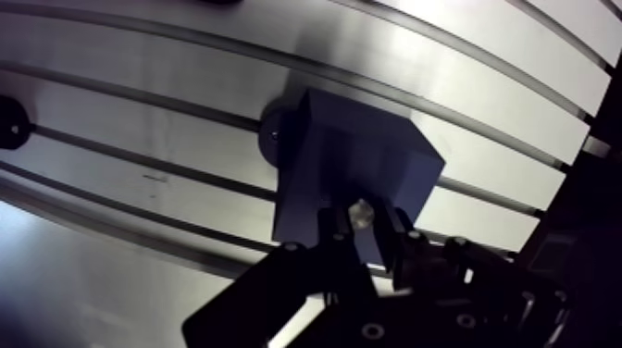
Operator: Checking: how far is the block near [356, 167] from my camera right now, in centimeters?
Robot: 17.6 centimeters
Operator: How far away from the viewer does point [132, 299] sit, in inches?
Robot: 12.2 inches
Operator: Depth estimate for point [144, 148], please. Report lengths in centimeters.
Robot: 24.7 centimeters
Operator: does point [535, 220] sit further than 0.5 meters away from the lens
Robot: No
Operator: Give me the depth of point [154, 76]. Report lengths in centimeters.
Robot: 22.2 centimeters
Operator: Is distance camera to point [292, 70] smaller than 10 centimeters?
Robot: No
